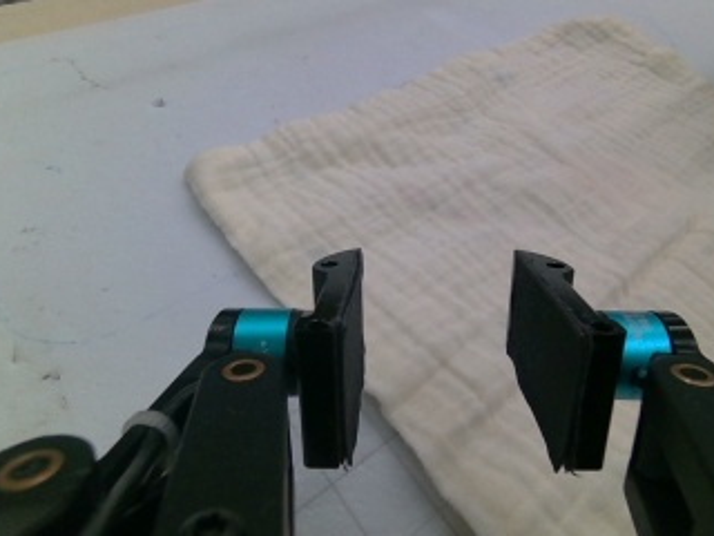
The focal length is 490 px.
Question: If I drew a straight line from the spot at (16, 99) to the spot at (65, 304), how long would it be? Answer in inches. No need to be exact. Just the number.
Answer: 5

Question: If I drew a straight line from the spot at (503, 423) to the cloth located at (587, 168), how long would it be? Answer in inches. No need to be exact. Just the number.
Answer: 6

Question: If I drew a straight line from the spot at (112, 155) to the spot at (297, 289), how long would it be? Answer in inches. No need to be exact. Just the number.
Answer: 4

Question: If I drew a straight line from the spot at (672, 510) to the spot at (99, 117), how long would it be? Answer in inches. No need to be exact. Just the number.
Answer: 10

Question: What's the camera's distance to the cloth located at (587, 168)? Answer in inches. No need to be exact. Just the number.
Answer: 9

